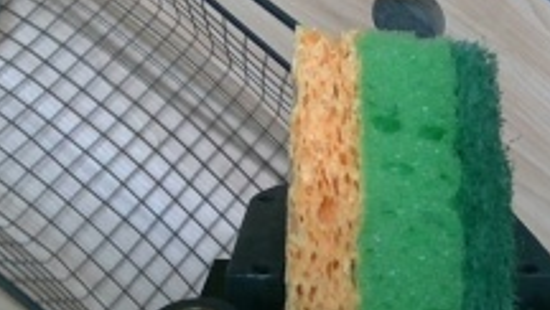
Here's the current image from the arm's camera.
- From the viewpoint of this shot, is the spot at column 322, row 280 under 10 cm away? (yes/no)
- yes
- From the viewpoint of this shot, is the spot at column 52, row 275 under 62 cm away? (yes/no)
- yes
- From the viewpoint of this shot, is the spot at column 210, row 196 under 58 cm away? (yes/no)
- yes
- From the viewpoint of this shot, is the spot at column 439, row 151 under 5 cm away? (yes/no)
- no
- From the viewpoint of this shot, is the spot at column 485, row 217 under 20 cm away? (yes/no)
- yes
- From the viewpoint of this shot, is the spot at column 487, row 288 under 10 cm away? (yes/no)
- yes
